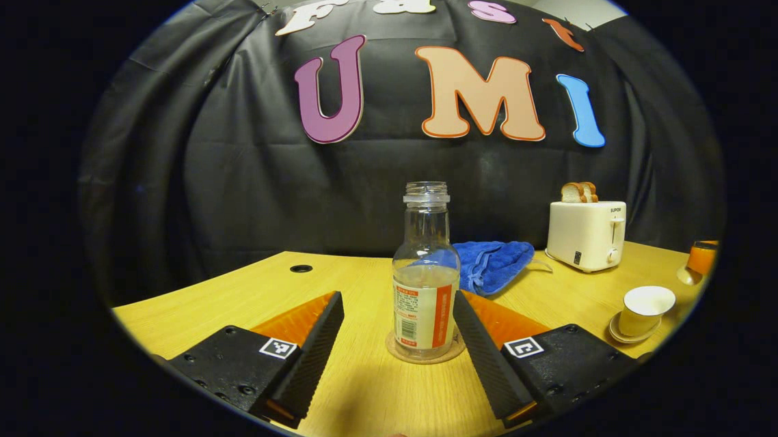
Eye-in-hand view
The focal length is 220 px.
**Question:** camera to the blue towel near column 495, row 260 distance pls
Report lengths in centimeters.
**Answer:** 34.3 centimeters.

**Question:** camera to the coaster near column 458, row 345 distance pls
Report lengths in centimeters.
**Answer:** 17.3 centimeters.

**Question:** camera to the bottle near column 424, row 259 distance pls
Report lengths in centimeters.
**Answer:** 15.7 centimeters.

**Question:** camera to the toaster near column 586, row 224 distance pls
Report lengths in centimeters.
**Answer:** 30.3 centimeters.

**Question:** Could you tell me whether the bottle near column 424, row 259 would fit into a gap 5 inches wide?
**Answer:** Yep.

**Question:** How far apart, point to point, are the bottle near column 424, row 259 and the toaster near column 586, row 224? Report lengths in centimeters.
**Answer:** 36.7 centimeters.

